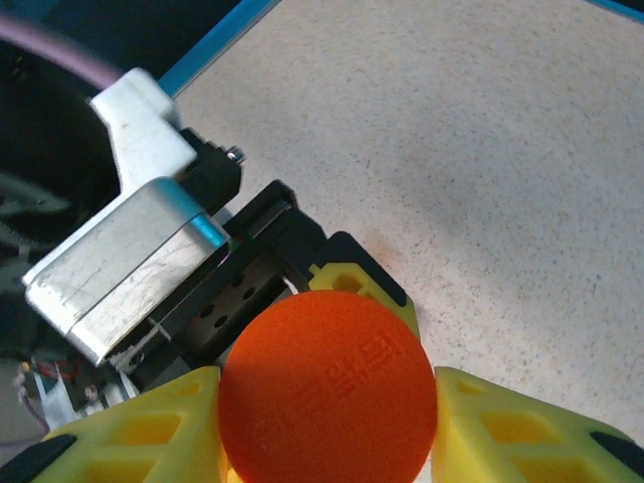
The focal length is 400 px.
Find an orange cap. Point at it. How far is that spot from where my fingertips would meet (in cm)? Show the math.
Where the fingertips would meet: pixel (329, 391), depth ≈ 9.3 cm
Orange cap: pixel (327, 387), depth ≈ 8.6 cm
Ahead = object depth − fingertip depth = 8.6 − 9.3 = -0.7 cm
Right of the fingertips ≈ 0.0 cm
Down from the fingertips ≈ -0.3 cm
Distance = √(ahead² + right² + down²) = √((-0.7)² + 0.0² + (-0.3)²) = 0.8 cm
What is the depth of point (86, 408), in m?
0.49
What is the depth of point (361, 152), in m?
0.49
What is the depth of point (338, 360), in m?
0.09
